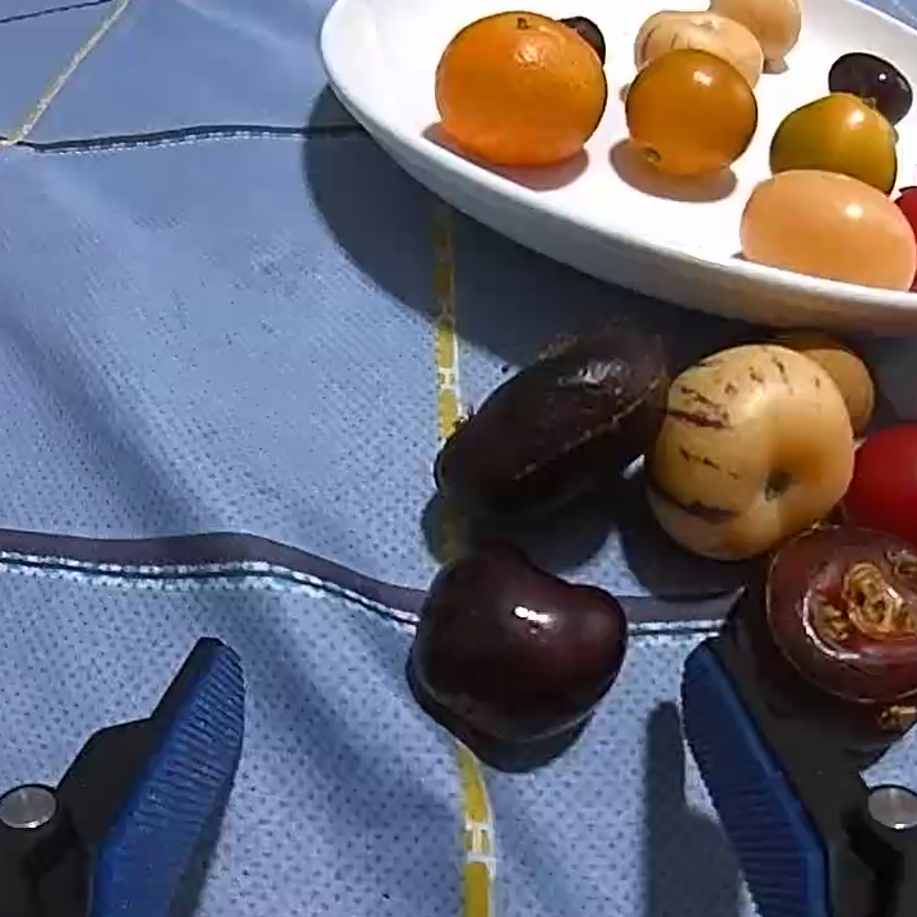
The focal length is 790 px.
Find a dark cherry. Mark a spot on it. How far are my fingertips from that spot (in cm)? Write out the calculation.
Where the fingertips would meet: pixel (460, 660), depth ≈ 13.1 cm
Dark cherry: pixel (518, 642), depth ≈ 10.9 cm
Forward = object depth − fingertip depth = 10.9 − 13.1 = -2.2 cm
Right of the fingertips ≈ 0.8 cm
Down from the fingertips ≈ -0.8 cm
Straight-line distance = √(forward² + right² + down²) = √((-2.2)² + 0.8² + (-0.8)²) = 2.5 cm
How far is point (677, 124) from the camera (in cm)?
19.3
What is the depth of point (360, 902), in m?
0.106
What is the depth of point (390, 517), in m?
0.151
